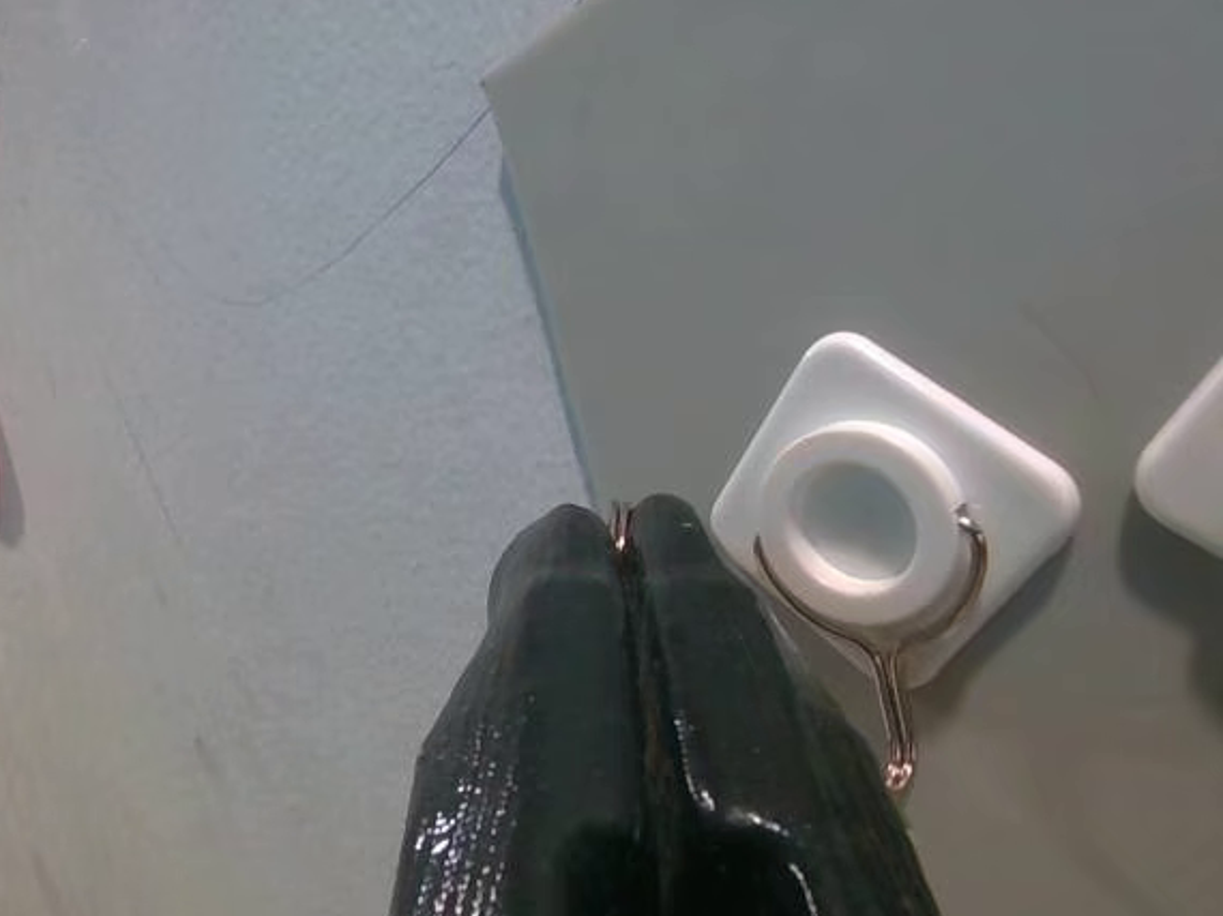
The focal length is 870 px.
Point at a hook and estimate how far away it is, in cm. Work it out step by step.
Location: (876, 608)
Edges: (736, 467), (978, 629)
Apparent size = sqrt((978 - 736)^2 + (629 - 467)^2) = 291 px
Actual size ≈ 3.9 cm
Distance = focal length * actual size / apparent size = 870 * 3.9 / 291 = 11.7 cm
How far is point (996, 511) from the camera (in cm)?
10.8
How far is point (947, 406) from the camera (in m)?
0.111
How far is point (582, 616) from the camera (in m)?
0.072
